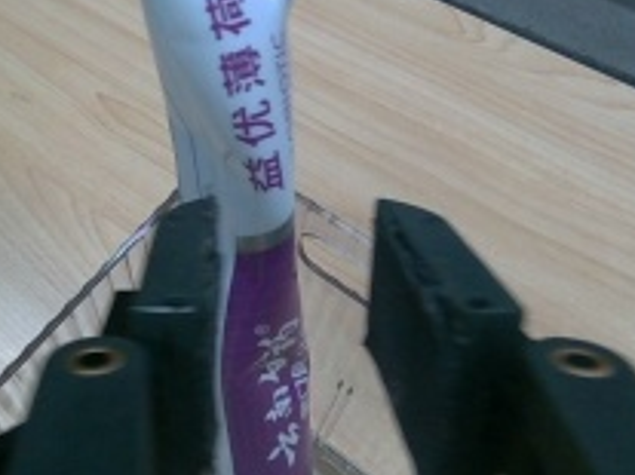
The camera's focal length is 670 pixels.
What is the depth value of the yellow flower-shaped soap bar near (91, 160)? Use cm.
not in this picture
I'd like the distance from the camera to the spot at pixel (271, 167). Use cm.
11.9 centimetres
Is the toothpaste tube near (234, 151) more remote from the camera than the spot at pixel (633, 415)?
yes
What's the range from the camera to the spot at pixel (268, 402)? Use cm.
16.7 centimetres
